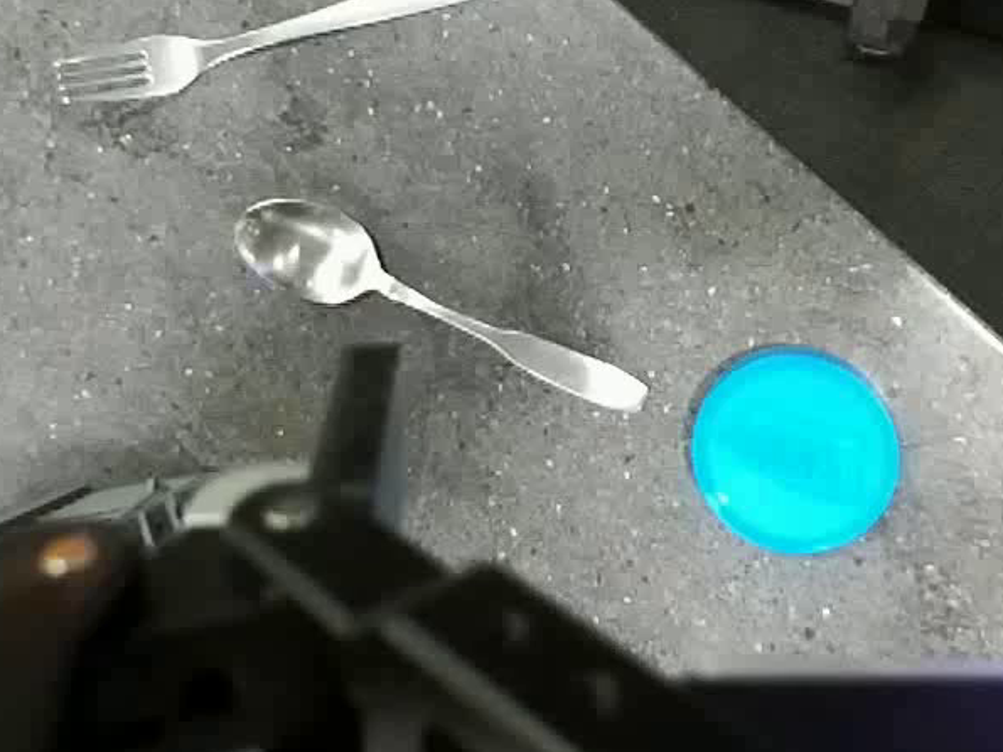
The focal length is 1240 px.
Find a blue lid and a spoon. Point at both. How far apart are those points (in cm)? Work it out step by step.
Blue lid: pixel (793, 429), depth ≈ 43.9 cm
Spoon: pixel (305, 247), depth ≈ 47.4 cm
Gap across the image ≈ 19.0 cm
Depth gap = 47.4 − 43.9 = 3.5 cm
Total distance = √(gap across the image² + depth gap²) = √(19.0² + 3.5²) = 19.3 cm
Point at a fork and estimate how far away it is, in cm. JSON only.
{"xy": [140, 69], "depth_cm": 49.6}
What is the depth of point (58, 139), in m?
0.512
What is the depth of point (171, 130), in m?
0.500
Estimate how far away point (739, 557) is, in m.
0.466
